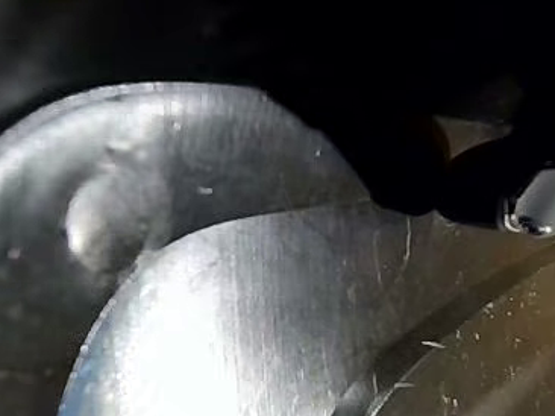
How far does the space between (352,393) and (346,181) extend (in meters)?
0.04

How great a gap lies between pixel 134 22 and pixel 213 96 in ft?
0.08

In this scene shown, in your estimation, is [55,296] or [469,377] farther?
[469,377]

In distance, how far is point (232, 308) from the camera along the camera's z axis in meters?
0.08

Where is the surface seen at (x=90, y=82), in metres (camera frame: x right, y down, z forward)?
(-0.031, -0.021, 0.085)

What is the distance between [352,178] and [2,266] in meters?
0.07

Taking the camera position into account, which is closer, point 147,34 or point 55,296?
point 55,296

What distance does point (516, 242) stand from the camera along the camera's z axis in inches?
5.08

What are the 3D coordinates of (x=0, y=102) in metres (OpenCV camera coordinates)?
(-0.046, -0.017, 0.086)

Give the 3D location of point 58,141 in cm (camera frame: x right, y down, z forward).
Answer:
(-3.4, -1.0, 7.9)

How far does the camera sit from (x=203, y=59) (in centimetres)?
9.0

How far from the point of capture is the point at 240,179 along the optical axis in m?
0.09

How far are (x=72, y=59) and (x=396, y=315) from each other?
3.22 inches

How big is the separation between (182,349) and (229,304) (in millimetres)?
12

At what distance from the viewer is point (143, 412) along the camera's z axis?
6.6cm

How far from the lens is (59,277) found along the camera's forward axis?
7.1 centimetres

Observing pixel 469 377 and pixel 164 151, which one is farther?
pixel 469 377

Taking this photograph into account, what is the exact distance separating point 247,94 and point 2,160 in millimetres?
42

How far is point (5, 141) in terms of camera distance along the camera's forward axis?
0.264 feet

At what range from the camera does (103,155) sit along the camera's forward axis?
0.264 feet

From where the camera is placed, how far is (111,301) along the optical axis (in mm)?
71
